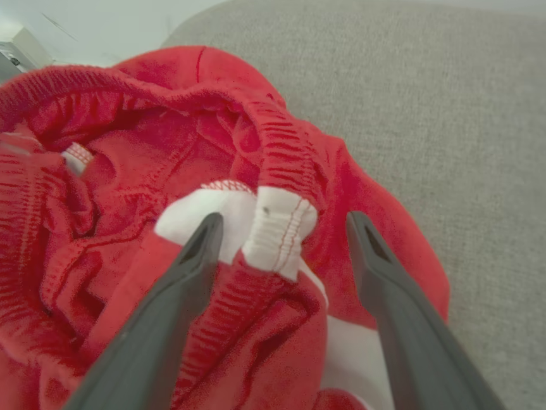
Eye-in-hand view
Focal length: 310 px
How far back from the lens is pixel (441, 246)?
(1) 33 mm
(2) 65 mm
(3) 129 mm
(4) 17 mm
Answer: (3) 129 mm
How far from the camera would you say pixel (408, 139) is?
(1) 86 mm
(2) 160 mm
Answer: (2) 160 mm
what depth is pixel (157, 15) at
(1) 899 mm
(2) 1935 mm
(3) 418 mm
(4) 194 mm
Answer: (3) 418 mm
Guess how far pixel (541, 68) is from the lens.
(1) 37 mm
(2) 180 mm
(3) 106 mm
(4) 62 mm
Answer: (2) 180 mm
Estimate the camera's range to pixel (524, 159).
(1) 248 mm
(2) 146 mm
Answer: (2) 146 mm
